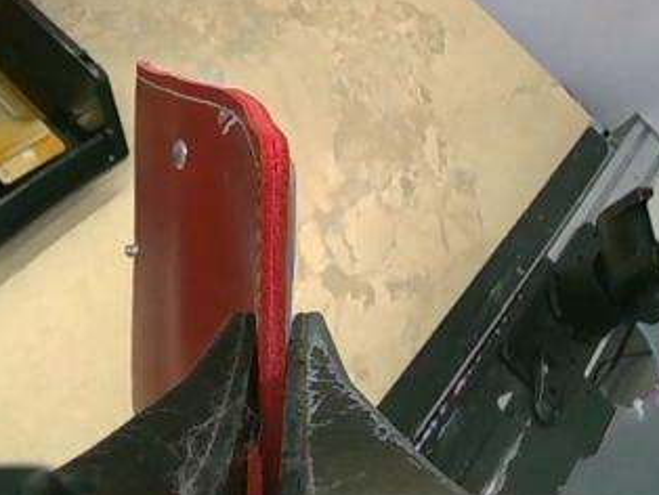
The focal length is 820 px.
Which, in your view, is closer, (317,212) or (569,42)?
(317,212)

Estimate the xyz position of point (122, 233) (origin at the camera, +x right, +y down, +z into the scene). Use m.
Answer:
(-0.145, -0.010, 0.571)

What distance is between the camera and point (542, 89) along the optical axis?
2.864 feet

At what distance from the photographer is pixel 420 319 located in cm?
65.9

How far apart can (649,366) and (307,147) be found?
361 mm

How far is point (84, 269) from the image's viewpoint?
548mm

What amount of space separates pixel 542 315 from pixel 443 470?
0.18m

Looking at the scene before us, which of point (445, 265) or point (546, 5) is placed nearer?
point (445, 265)

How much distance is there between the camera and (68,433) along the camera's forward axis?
49.9 centimetres

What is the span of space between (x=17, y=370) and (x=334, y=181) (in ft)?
0.97

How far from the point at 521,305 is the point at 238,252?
0.59m

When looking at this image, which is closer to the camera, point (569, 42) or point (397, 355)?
point (397, 355)

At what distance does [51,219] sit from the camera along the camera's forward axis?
0.55 meters

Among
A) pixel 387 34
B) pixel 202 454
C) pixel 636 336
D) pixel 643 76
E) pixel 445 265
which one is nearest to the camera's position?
pixel 202 454

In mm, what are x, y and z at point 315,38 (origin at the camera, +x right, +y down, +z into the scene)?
(-13, -194, 747)

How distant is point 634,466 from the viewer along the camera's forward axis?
686 millimetres

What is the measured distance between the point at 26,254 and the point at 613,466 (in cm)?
48.5

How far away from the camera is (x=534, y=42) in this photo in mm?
917

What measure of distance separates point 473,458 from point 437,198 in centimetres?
22.9

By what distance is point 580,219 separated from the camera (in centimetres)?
80.1

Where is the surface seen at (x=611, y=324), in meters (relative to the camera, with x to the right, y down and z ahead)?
(0.234, 0.063, 0.682)

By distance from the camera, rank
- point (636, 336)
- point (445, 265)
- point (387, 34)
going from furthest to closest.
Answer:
point (387, 34) > point (636, 336) > point (445, 265)

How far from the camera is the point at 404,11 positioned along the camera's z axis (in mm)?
822
